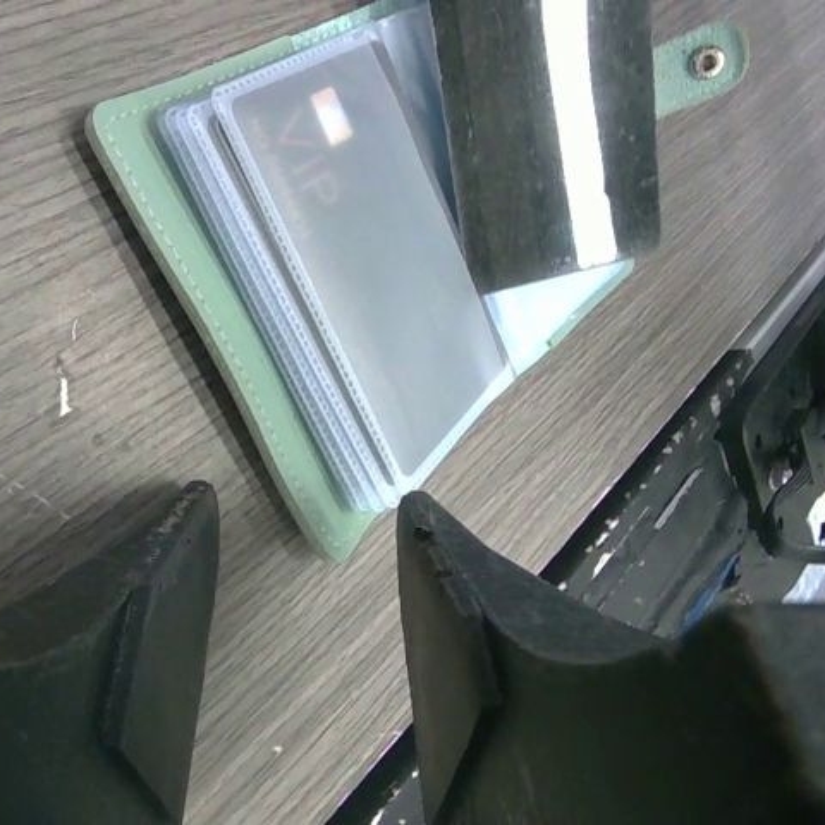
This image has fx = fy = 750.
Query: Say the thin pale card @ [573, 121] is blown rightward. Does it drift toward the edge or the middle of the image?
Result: The edge.
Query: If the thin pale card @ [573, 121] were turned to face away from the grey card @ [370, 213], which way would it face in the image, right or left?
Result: Right.
